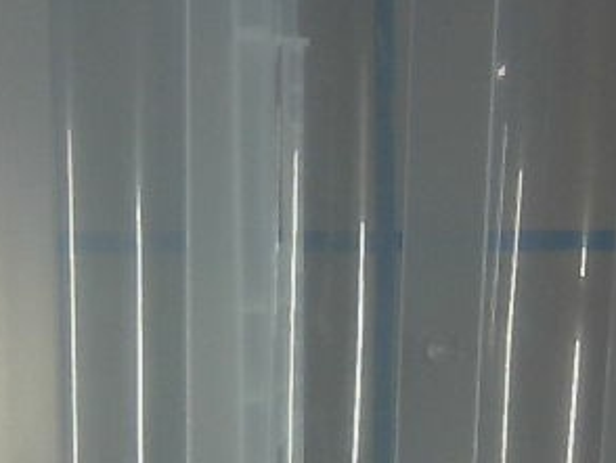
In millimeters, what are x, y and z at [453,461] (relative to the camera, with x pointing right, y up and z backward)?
(71, -113, -469)

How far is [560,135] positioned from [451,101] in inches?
2.11

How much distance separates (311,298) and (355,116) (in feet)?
0.288

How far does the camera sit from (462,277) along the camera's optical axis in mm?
460

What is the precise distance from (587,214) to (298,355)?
15.3cm

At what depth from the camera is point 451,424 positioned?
467mm

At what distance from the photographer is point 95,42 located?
450mm

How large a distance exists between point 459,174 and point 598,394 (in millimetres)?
128

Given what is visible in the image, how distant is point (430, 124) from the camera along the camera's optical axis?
45.3cm

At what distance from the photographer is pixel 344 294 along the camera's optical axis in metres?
0.463

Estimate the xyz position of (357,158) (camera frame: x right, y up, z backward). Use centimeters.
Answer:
(2.3, 3.4, -45.6)

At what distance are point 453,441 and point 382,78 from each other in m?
0.177

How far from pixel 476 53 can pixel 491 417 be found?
0.571ft

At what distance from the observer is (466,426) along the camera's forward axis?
0.467 metres

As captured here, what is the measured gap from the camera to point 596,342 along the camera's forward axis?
1.511ft

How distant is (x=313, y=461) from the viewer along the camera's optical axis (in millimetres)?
471

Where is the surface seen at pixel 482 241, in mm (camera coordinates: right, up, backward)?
(83, -5, -458)

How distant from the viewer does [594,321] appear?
0.460 metres
